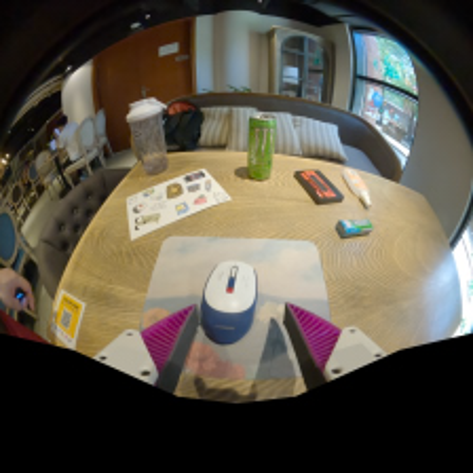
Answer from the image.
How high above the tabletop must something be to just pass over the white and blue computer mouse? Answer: Its top is 0.046 meters up.
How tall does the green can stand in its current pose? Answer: I'd say 0.144 meters.
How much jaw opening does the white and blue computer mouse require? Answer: Close to 0.063 meters.
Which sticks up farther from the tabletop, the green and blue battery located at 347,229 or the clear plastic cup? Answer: It's the clear plastic cup.
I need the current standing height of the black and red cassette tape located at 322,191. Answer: Its top is 0.016 meters up.
